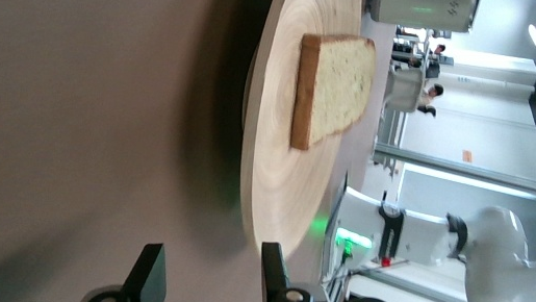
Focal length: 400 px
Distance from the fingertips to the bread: 11 inches.
